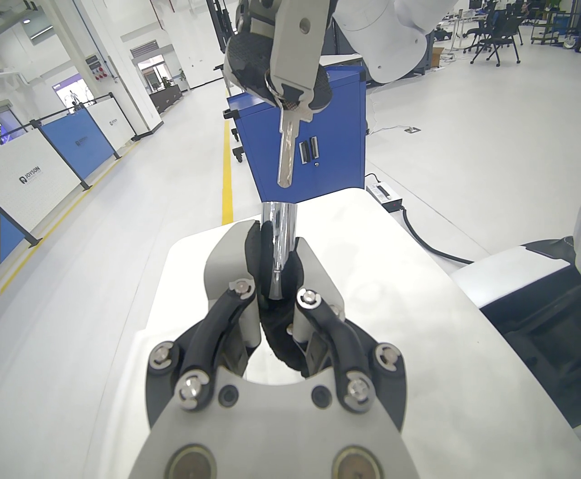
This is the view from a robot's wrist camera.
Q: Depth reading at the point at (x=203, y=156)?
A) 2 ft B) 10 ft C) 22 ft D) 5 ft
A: B)
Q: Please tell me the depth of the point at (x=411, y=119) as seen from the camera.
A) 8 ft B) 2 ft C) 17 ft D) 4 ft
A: A)
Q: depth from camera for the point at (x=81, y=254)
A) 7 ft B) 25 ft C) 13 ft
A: A)
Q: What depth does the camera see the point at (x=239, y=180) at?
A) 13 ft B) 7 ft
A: B)
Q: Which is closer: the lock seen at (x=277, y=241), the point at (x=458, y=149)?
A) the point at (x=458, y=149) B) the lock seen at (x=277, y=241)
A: B)
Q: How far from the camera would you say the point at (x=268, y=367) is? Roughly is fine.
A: 1 ft.
